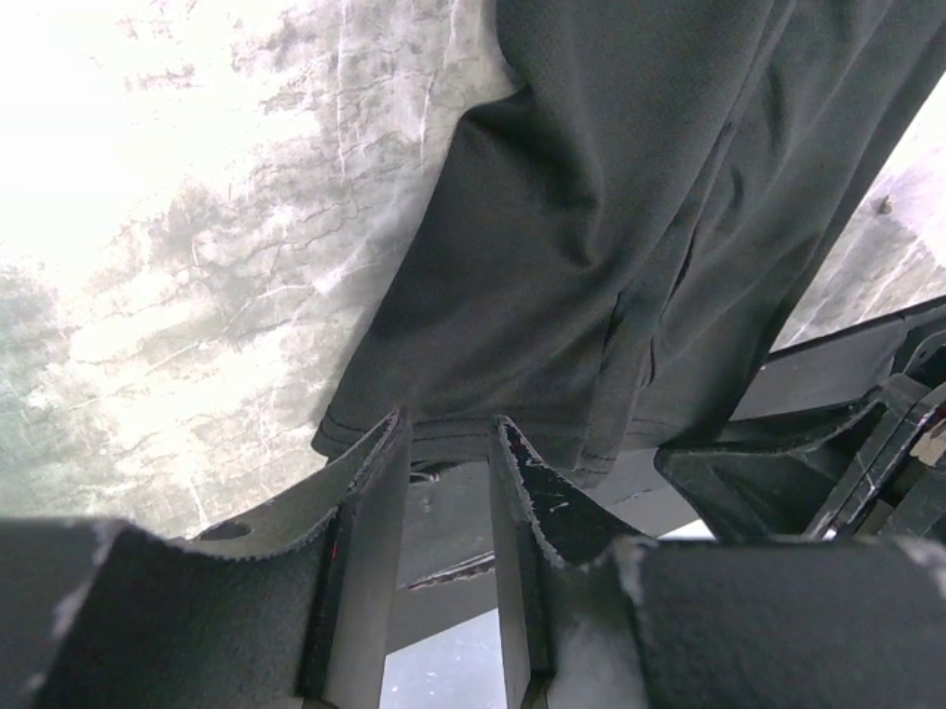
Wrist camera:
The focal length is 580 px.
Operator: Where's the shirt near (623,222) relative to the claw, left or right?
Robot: right
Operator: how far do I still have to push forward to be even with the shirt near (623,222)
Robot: 73mm
